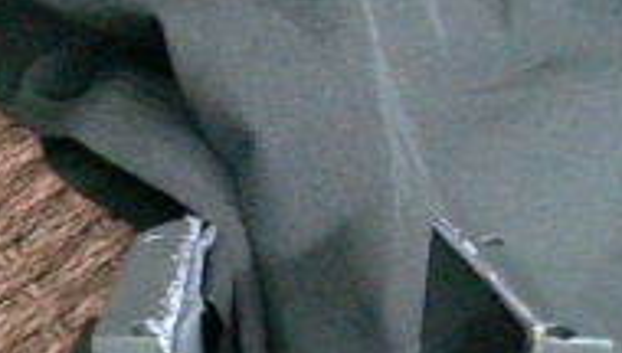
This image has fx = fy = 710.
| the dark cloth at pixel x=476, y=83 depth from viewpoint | 194 mm |
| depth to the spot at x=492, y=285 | 83 mm |
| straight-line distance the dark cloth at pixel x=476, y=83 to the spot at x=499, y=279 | 117 mm |
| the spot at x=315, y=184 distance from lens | 126 mm |
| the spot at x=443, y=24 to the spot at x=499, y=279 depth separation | 109 mm |
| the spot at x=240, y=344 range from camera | 111 mm |
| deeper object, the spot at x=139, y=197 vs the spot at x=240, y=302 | The spot at x=139, y=197 |
